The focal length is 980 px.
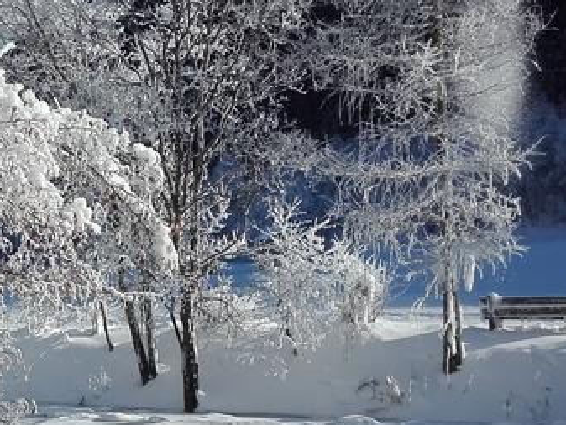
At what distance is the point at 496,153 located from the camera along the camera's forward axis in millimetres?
15084

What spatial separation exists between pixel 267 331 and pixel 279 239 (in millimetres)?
1652

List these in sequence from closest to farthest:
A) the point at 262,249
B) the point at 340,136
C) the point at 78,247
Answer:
1. the point at 78,247
2. the point at 262,249
3. the point at 340,136

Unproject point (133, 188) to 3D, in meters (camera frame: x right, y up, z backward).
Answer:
(-0.60, 0.10, -3.97)

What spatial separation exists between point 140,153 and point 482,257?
41.5ft

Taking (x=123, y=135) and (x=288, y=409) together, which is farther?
(x=288, y=409)

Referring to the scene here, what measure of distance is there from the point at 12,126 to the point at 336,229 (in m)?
23.7

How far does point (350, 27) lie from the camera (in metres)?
15.2

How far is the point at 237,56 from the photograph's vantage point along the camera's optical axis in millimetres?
16527

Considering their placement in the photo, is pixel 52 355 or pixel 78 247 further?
pixel 52 355

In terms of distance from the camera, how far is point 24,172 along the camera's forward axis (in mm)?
3200

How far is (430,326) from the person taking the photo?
18.9 meters

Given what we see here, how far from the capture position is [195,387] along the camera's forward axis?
16.8 metres

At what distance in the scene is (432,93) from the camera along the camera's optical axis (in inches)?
590

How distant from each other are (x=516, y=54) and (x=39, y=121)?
43.8 feet

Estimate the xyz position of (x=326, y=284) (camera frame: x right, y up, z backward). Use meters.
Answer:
(0.69, -1.24, -17.23)

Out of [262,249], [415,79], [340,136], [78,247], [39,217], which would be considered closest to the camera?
[39,217]

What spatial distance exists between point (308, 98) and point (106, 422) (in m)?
27.3

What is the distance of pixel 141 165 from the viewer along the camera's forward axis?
386 cm

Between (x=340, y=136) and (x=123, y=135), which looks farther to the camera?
(x=340, y=136)

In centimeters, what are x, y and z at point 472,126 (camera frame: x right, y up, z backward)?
(261, 119, -1514)

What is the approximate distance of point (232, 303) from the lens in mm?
16666

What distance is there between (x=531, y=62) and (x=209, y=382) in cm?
752
